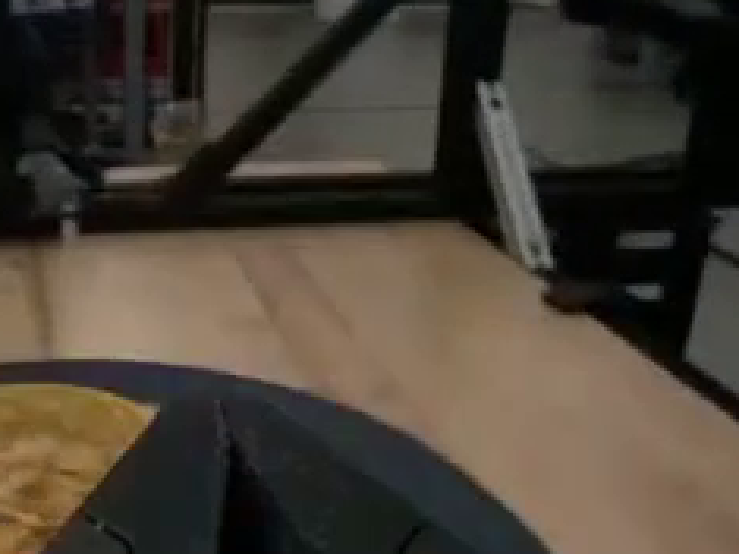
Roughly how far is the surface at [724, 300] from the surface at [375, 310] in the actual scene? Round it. 275 cm.
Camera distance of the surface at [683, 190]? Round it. 91 cm.
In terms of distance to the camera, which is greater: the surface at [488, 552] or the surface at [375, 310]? The surface at [375, 310].
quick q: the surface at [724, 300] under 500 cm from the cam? Yes.
